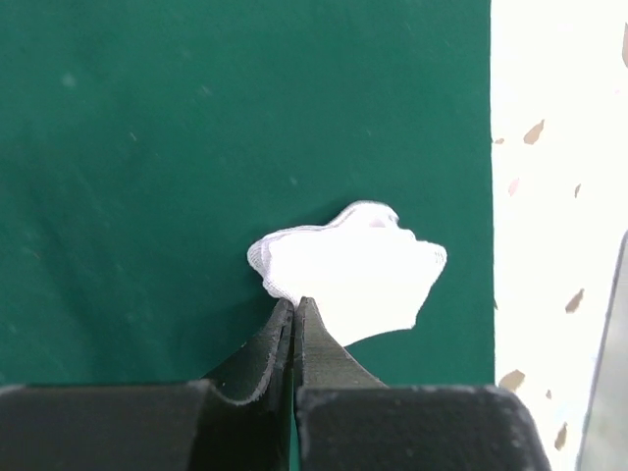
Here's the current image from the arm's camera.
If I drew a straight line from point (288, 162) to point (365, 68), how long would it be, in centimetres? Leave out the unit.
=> 4.9
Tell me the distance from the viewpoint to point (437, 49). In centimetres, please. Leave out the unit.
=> 16.0
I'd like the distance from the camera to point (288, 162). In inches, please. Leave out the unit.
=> 5.7
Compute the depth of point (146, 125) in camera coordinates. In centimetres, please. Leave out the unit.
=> 12.6
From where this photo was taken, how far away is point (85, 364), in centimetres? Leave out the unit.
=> 13.1
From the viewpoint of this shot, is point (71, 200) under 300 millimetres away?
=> Yes
